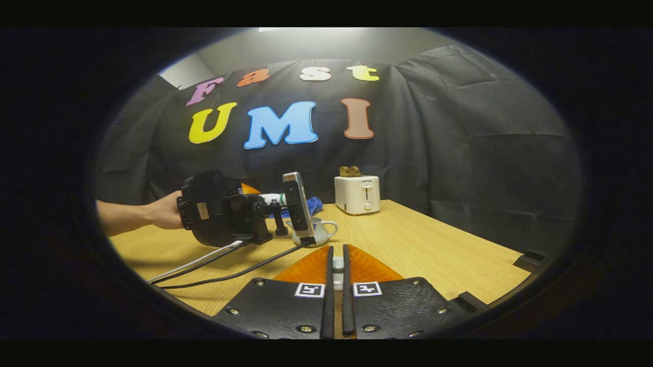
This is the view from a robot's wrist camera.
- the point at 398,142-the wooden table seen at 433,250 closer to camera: the wooden table seen at 433,250
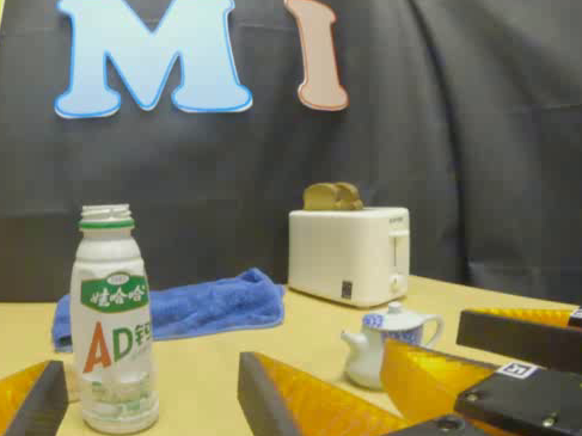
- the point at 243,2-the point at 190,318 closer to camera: the point at 190,318
